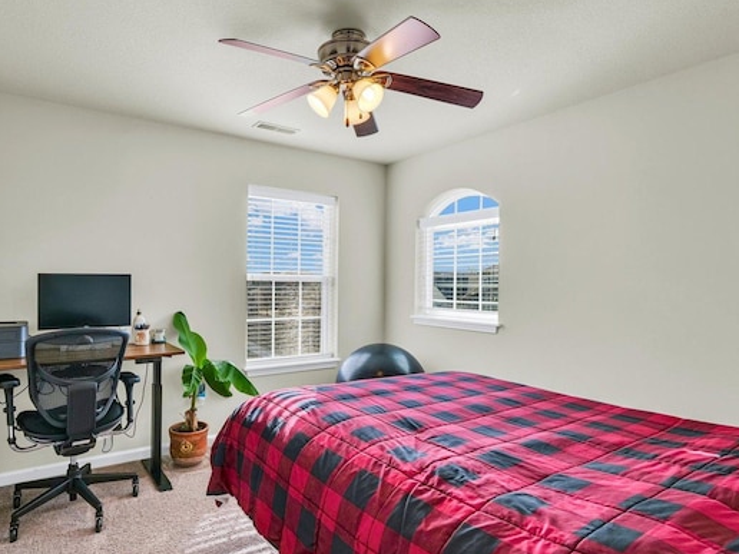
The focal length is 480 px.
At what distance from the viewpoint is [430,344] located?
14.7 ft

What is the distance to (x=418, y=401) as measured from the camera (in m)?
2.32

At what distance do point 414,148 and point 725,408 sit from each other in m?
2.93

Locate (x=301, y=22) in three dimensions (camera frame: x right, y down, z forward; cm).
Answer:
(-32, -120, 222)

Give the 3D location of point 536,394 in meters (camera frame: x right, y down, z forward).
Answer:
(0.86, 0.61, 2.55)

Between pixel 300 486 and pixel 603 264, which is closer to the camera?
pixel 300 486

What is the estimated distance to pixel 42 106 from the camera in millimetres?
3126

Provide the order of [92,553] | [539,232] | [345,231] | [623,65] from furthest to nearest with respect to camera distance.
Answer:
[345,231]
[539,232]
[623,65]
[92,553]

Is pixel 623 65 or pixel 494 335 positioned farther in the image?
pixel 494 335

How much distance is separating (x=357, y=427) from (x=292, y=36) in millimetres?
1880

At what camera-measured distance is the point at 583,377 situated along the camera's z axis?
3314 mm

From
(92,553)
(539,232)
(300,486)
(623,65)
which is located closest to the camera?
(300,486)

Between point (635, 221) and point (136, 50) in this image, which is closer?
point (136, 50)

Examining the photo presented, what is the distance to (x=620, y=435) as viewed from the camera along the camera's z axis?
1909mm

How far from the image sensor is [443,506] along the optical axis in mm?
1312

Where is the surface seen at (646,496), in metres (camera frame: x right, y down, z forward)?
(0.74, 0.59, 1.34)

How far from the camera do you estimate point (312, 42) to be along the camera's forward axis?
2.42 meters

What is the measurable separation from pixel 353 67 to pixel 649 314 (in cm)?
226

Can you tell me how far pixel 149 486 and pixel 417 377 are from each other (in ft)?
6.22

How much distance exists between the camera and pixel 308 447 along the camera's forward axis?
1795mm

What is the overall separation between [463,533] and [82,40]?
2.75m

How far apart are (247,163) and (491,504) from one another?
348 centimetres

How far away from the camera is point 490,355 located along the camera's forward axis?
3.92 metres
